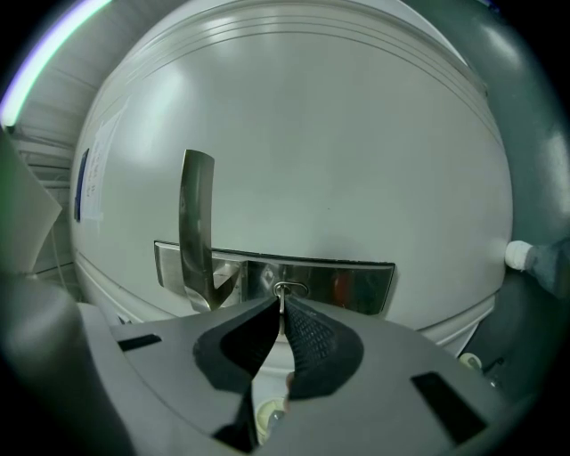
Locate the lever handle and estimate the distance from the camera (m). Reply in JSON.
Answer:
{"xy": [195, 223], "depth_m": 0.082}

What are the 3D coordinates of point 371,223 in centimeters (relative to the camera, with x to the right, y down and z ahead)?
(9.6, -0.8, 13.2)

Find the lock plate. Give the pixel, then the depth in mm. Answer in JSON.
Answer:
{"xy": [347, 283], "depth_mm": 132}

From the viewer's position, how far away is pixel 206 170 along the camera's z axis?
84 millimetres

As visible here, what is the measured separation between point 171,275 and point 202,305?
0.334ft

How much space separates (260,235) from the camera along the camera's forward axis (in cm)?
14.0

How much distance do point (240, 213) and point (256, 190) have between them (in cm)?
3.1

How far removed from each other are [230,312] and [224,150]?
0.161m

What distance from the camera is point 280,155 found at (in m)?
0.133

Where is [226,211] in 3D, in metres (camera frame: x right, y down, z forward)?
(-0.063, -0.021, 0.140)

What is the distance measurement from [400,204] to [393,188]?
21 mm

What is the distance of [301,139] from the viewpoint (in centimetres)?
13.0

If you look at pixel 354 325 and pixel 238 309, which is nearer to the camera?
pixel 354 325

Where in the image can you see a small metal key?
(280, 298)

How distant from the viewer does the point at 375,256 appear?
134 millimetres

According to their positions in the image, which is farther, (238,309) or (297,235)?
(297,235)

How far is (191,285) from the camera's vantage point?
0.267 ft

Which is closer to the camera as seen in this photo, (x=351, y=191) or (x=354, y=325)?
(x=354, y=325)

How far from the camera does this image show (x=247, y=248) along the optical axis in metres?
0.141

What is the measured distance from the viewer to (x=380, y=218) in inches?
5.16
